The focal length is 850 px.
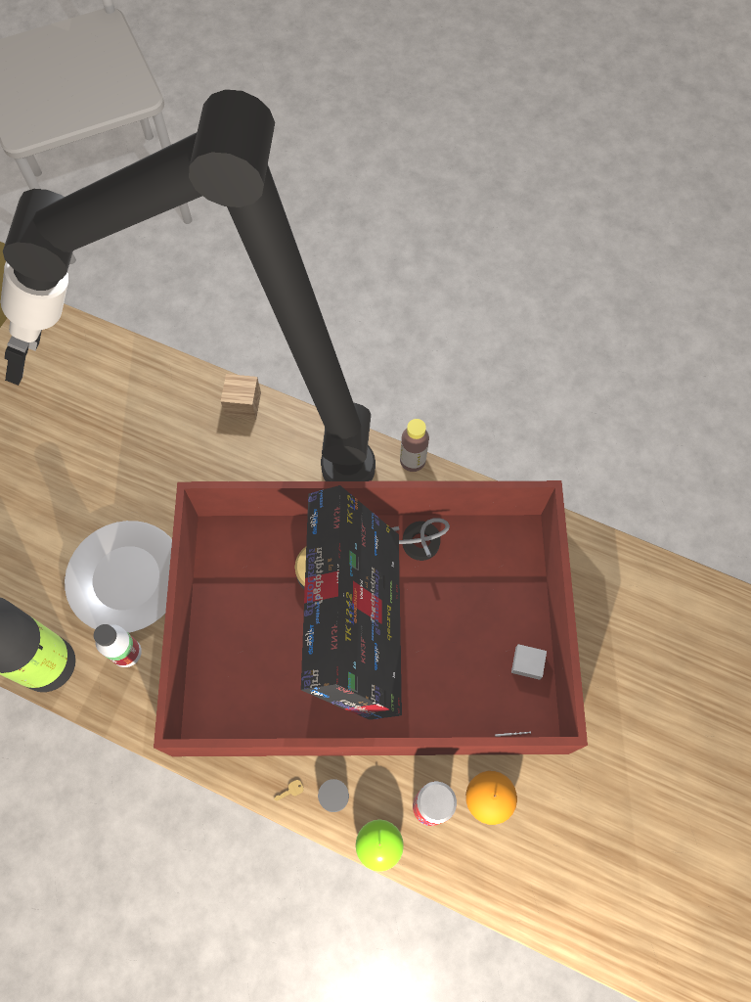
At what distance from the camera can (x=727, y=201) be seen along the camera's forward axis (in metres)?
2.730

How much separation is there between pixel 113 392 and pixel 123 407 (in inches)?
1.42

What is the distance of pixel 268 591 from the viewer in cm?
137.4

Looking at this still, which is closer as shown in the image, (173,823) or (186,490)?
(186,490)

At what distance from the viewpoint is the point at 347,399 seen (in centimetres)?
121.6

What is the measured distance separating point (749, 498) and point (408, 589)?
1.377 metres

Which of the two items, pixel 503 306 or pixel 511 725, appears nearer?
pixel 511 725

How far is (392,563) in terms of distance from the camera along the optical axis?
4.361 ft

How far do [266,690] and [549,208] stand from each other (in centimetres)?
199.8

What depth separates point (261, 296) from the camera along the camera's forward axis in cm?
257.6

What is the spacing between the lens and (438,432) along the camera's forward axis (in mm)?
2404

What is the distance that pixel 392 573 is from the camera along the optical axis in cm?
132.0

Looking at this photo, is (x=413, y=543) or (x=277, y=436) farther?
(x=277, y=436)

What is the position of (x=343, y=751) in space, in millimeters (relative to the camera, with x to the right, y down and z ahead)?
(-46, 360, 1219)

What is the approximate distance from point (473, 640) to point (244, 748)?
1.302 ft

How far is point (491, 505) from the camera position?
138.7cm

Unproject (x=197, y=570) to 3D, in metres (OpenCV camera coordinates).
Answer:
(-0.292, 0.114, 1.386)

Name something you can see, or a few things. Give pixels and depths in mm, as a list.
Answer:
- cylinder (333,796): 1232 mm
- key (291,790): 1258 mm
